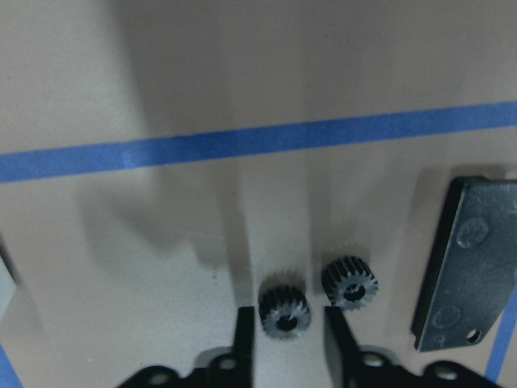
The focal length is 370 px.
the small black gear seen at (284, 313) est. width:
0.8 in.
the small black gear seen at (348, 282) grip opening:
0.8 in.
